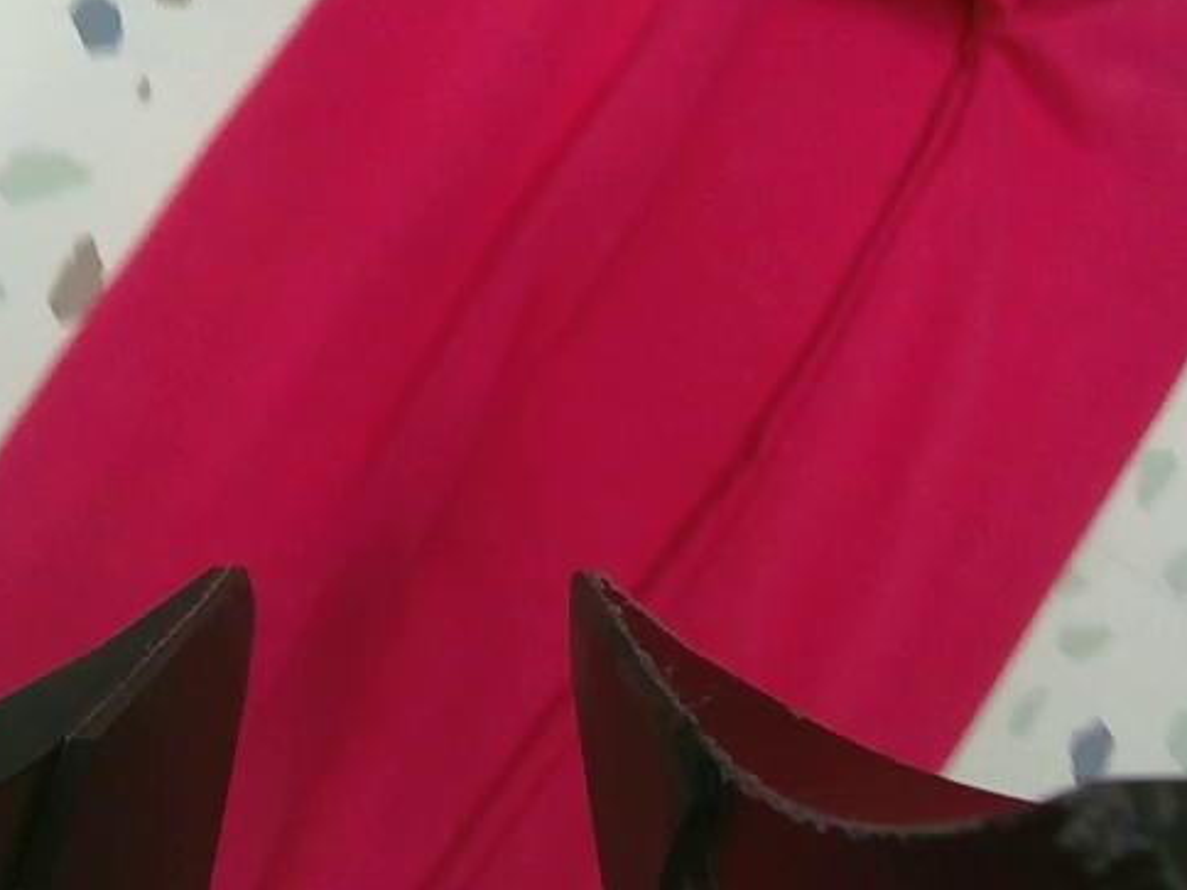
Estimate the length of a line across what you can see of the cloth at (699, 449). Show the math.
Real size ≈ 23.6 cm
Opposite edges: (226, 131), (1003, 654)
Size in the image = √((1003 − 226)² + (654 − 131)²) = 937 px
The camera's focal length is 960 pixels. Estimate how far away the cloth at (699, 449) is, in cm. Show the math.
Distance = focal length × real size ÷ size in the image = 960 × 23.6 ÷ 937 = 24.2 cm
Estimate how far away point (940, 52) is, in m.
0.25
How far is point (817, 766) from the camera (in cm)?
7.6
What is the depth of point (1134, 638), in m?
0.25
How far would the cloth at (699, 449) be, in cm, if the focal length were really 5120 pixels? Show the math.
Distance = focal length × real size ÷ size in the image = 5120 × 23.6 ÷ 937 = 129.0 cm
